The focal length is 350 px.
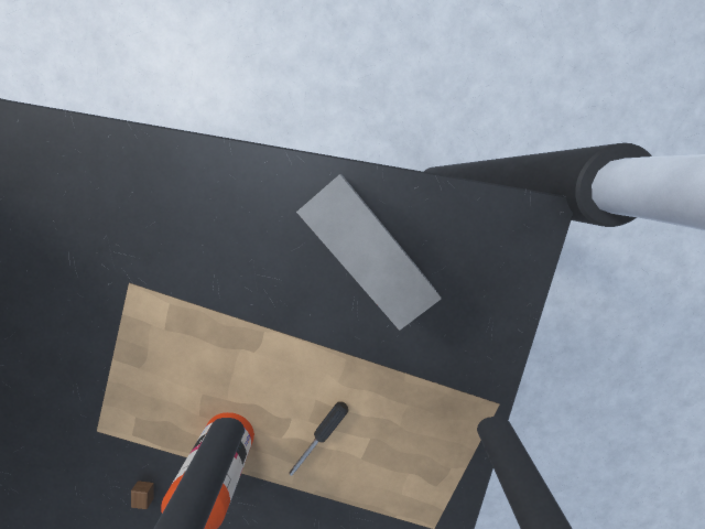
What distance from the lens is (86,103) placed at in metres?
1.203

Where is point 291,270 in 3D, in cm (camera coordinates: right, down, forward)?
(-7.4, 0.7, 42.6)

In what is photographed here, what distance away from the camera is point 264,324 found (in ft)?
1.454

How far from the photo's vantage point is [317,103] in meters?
1.204

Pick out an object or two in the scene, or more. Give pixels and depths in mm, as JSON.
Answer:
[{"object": "screwdriver", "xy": [324, 430], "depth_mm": 457}, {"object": "block", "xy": [369, 252], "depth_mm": 350}]

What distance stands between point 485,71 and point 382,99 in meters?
0.353

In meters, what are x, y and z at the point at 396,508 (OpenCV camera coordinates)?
(0.063, 0.354, 0.511)

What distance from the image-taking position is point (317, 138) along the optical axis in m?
1.231

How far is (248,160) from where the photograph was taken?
39.6 centimetres

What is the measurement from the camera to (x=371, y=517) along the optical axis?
0.516 m

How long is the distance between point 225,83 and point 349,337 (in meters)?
1.107

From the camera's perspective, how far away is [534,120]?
1.218m

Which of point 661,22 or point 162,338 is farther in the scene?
point 661,22

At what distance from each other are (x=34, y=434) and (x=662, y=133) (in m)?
1.825

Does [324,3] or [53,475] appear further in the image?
[324,3]

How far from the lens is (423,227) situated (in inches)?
16.30

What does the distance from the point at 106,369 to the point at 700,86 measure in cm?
182.4
